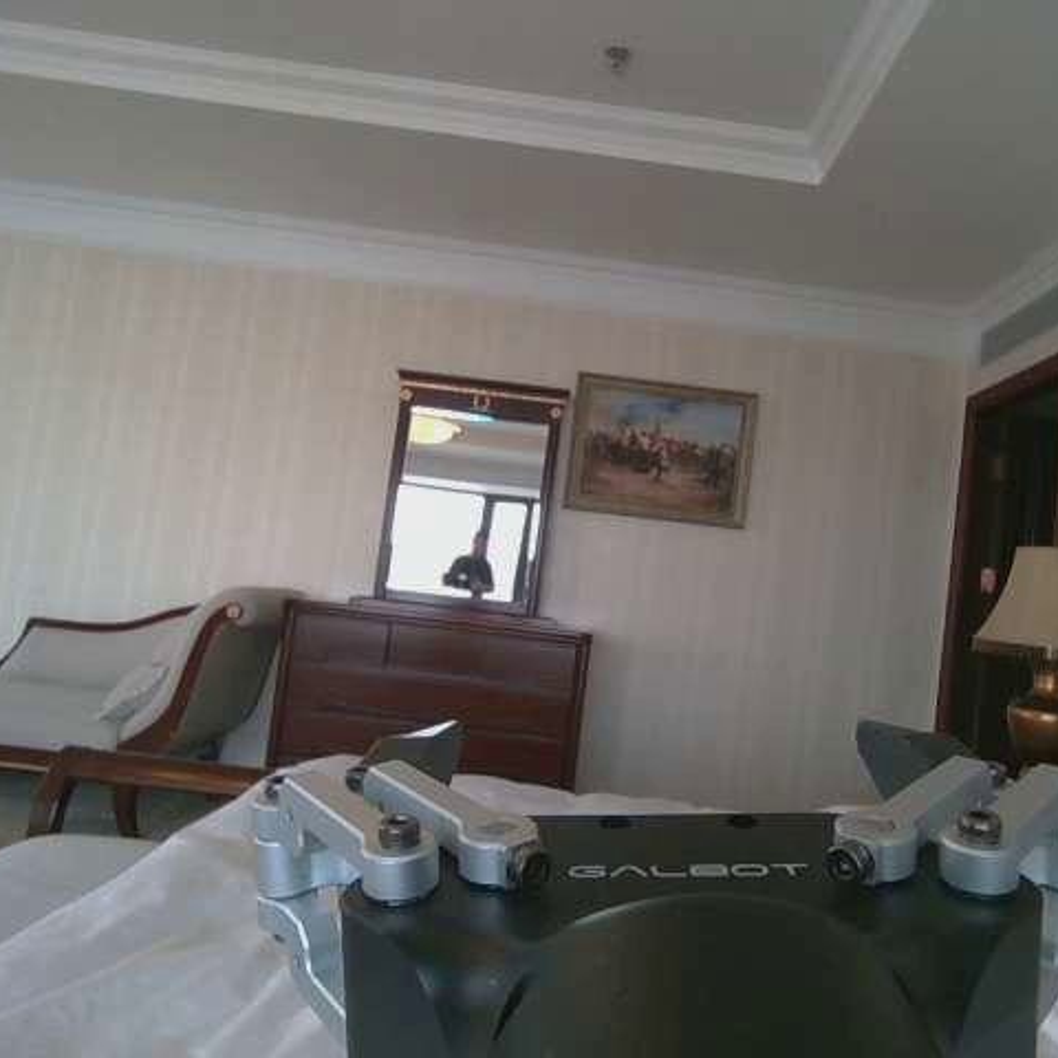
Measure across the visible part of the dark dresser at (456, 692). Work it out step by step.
Physical span: about 111.1 cm
Edges: (278, 678), (579, 703)
Span in pixels = sqrt((579 - 278)^2 + (703 - 678)^2) = 302 px
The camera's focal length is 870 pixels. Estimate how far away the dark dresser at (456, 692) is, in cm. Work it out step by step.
Depth = focal length * physical span / span in pixels = 870 * 111.1 / 302 = 320.1 cm
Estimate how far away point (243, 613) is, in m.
2.955
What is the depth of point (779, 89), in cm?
260.2
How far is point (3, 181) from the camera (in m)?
3.592
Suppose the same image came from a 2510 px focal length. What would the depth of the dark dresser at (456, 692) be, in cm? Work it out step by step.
Depth = focal length * physical span / span in pixels = 2510 * 111.1 / 302 = 923.4 cm
